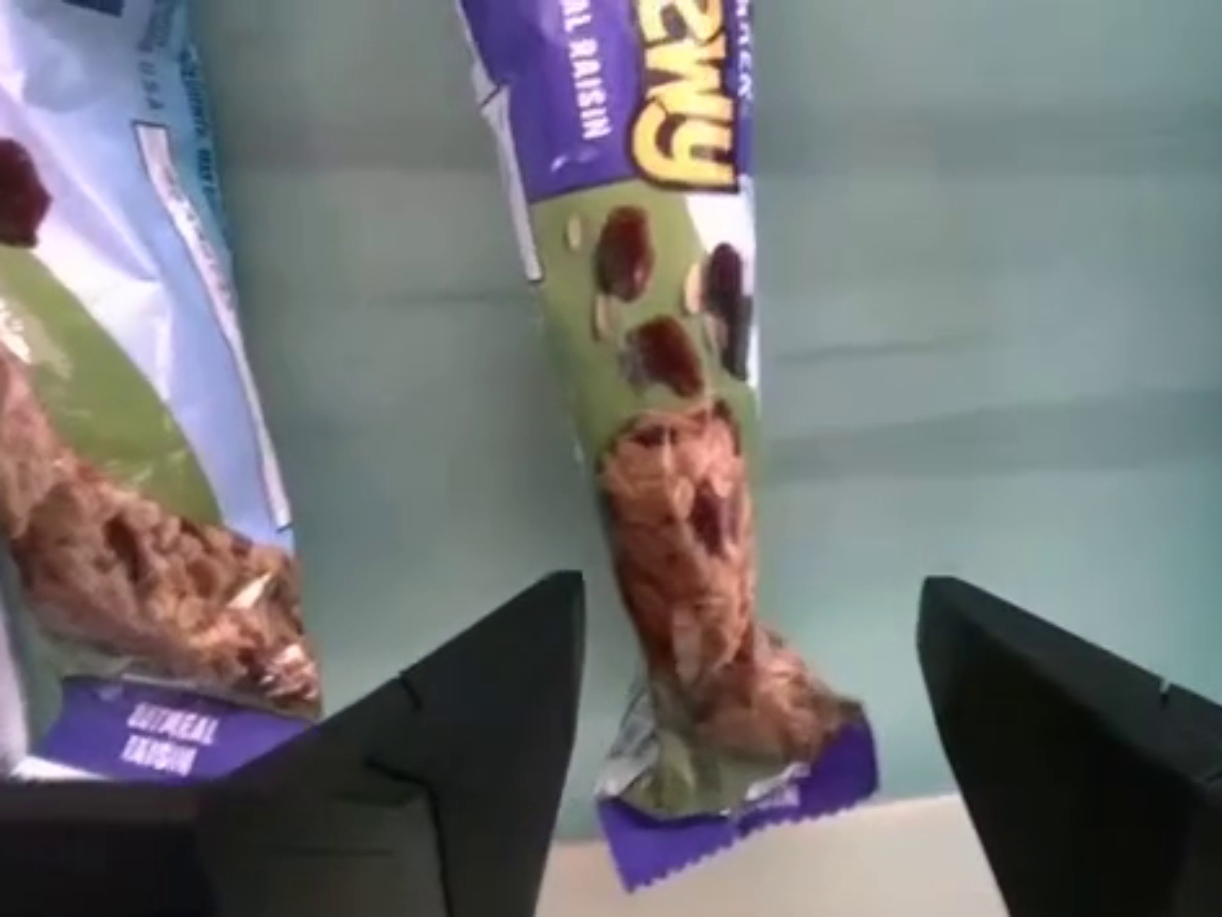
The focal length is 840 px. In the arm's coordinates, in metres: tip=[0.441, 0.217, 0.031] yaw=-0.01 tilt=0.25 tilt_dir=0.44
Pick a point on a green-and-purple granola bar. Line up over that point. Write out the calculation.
Green-and-purple granola bar: pixel (674, 493)
Where the gripper would land: (770, 618)
Error right in the picture ≈ -0.013 m
Error up in the picture ≈ 0.019 m
Picture right, in the arm's axes = (cos(yaw), sin(yaw)) = (cos(-0.01), sin(-0.01)) = (1.000, -0.010)
Picture up, in the arm's axes = (-sin(yaw), cos(yaw)) = (0.010, 1.000)
Move = error right * picture right + error up * picture up = -0.013 * (1.000, -0.010) + 0.019 * (0.010, 1.000) = (-0.013, 0.019) m
Goal = tip + move = (0.441, 0.217) + (-0.013, 0.019) = (0.428, 0.236) m
Length of the move = sqrt((-0.013)^2 + 0.019^2) = 0.023 m
Lined up to begin with (within 0.02 m)? 0.023 >= 0.02, so no
